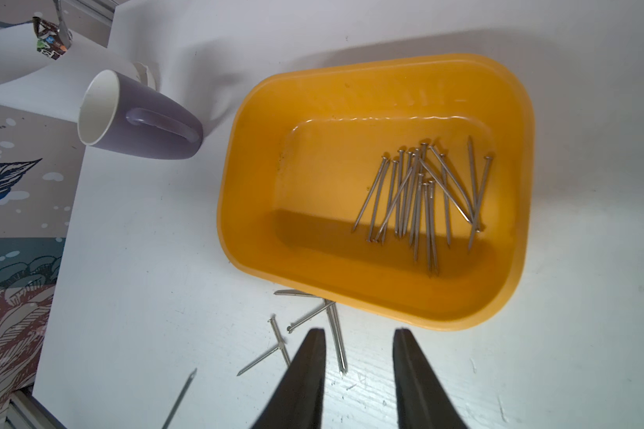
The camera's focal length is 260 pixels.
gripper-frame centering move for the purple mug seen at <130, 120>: left: 0.239 meters, up: 0.027 meters
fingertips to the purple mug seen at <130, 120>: 0.321 meters
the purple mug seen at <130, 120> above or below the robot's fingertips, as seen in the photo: above
